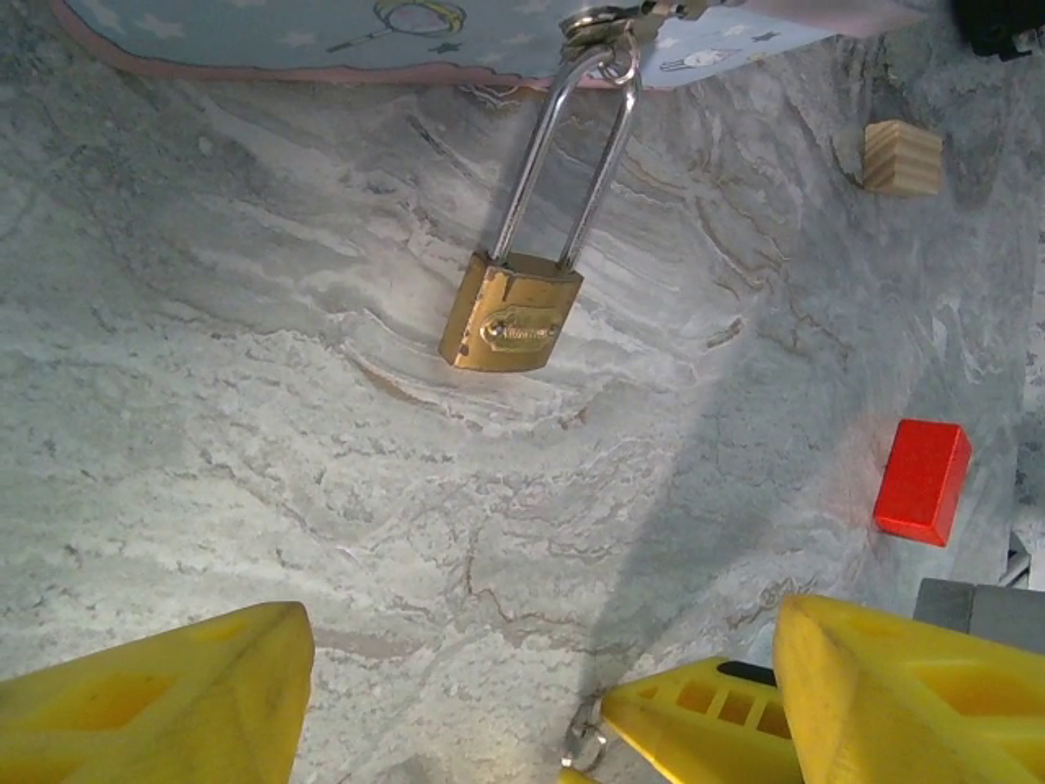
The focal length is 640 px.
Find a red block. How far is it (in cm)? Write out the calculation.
Position in the image: (921, 479)
Endpoints: (908, 538), (938, 422)
Apparent size = sqrt((938 - 908)^2 + (538 - 422)^2) = 120 px
Physical size ≈ 6.5 cm
Distance from the camera = focal length * physical size / apparent size = 640 * 6.5 / 120 = 34.7 cm
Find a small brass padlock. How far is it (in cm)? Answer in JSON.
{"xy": [510, 319], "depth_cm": 14.6}
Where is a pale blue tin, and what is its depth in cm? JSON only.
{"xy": [327, 35], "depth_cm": 10.8}
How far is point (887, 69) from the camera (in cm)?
30.6
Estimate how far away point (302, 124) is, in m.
0.129
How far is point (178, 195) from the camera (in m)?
0.116
